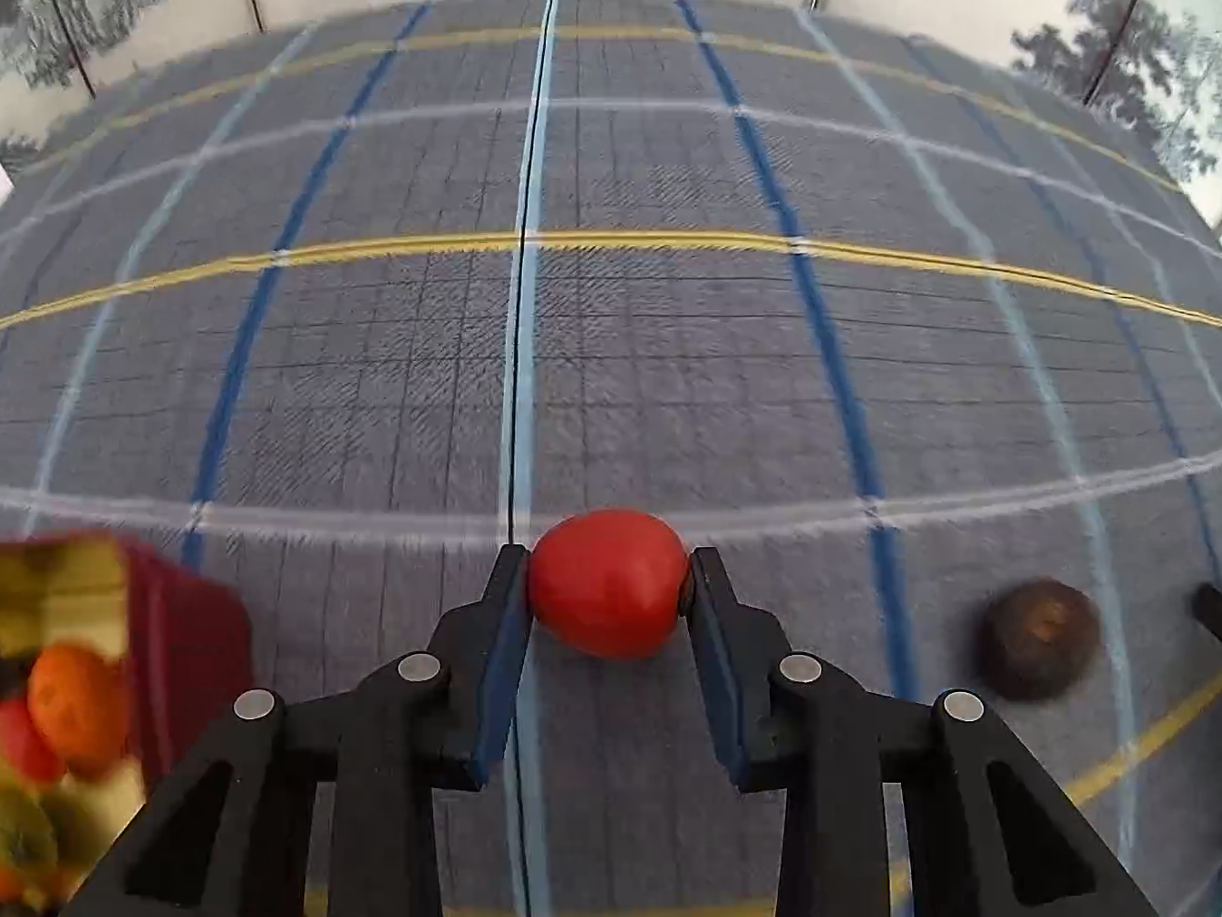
Q1. Looking at this image, is the red tomato @ 606,583 too wide for a gripper whose fingers open to 1.2 cm?
A1. Yes

Q2. In the wrist camera image, does the dark wrinkled fruit @ 1039,638 need to be moved right or left to be at the gold-lined red tin @ 177,618?
A2. left

Q3. Which direction, right or left, gets the gold-lined red tin @ 177,618 over to the red tomato @ 606,583?
A3. right

